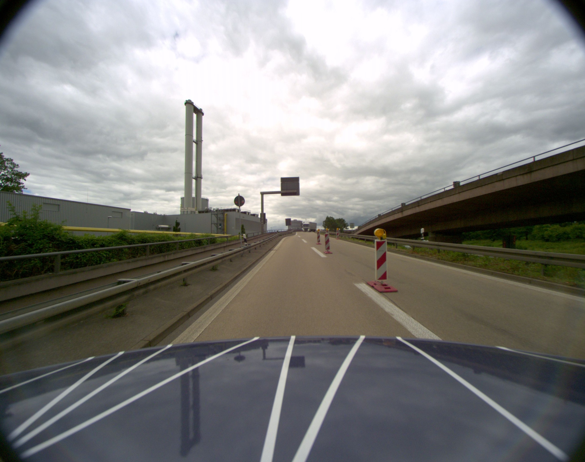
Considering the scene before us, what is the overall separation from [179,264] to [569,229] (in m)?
73.1

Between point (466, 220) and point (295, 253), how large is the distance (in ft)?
58.7

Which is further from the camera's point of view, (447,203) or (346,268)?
(447,203)

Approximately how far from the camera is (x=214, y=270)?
7350 millimetres

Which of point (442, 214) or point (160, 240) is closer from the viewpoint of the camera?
point (160, 240)

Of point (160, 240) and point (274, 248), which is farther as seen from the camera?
point (274, 248)

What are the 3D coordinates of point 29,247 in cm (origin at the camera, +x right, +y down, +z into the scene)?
(-725, 40, 563)

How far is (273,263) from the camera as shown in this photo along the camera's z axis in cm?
1061

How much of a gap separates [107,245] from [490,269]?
14.0 metres

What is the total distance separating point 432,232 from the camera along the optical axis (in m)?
24.8

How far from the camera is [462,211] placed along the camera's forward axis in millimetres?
19391

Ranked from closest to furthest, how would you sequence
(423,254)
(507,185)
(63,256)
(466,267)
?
(63,256)
(466,267)
(423,254)
(507,185)

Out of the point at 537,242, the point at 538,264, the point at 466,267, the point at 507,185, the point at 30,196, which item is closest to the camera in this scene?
the point at 538,264

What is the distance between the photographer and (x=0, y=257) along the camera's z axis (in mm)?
5145

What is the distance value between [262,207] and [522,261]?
26.7m

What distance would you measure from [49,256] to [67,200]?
45463 millimetres

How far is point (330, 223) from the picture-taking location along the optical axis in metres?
70.2

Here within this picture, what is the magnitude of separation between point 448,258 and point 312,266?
5992 mm

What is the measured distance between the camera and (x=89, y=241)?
7334mm

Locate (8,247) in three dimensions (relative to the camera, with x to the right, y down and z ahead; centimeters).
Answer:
(-742, 38, 535)

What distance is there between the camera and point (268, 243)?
2205cm

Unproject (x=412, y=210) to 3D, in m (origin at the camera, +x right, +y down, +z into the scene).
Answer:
(12.79, -2.51, 22.20)

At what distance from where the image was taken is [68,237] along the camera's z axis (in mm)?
6211
